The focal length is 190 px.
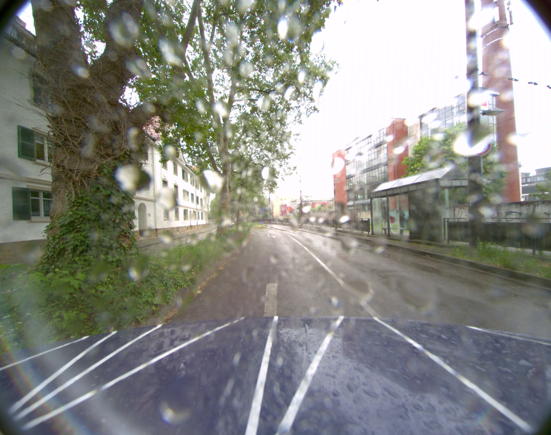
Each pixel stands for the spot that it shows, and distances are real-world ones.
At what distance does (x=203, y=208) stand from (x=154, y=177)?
23141 mm

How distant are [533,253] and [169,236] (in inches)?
951

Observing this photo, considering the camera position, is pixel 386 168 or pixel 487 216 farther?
pixel 386 168

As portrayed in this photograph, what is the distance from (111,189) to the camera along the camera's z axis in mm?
3193

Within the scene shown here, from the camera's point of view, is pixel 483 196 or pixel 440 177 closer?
pixel 440 177

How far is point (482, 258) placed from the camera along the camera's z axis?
5565 millimetres

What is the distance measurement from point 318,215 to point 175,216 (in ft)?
104

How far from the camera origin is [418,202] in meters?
8.58

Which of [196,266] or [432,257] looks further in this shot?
[432,257]

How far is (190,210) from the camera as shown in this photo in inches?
1224

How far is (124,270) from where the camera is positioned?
10.5ft

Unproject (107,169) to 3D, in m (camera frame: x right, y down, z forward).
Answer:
(-2.70, -0.80, 3.09)

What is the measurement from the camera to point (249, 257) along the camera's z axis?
27.0 feet

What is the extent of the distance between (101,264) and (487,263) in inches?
348

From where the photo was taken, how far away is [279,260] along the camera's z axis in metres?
7.48

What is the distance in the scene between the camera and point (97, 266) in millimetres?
2943

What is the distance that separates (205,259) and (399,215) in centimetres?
926

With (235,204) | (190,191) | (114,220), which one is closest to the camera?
(114,220)

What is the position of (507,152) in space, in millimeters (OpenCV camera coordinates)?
(33594, -9750, 28129)

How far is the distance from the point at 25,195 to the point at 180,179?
18.4 m

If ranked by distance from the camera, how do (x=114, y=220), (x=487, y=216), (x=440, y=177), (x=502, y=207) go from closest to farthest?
1. (x=114, y=220)
2. (x=440, y=177)
3. (x=502, y=207)
4. (x=487, y=216)

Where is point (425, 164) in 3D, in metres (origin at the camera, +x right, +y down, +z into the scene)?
(19.20, -7.04, 24.95)

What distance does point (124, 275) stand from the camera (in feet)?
10.4
